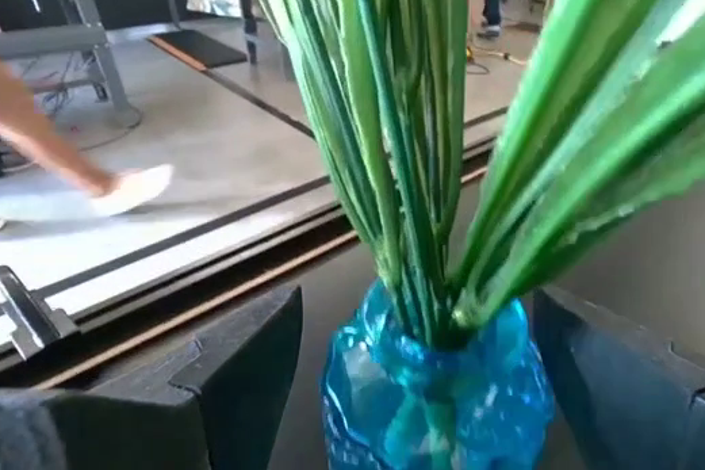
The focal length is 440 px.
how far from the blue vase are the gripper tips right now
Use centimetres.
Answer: approx. 2.4 centimeters
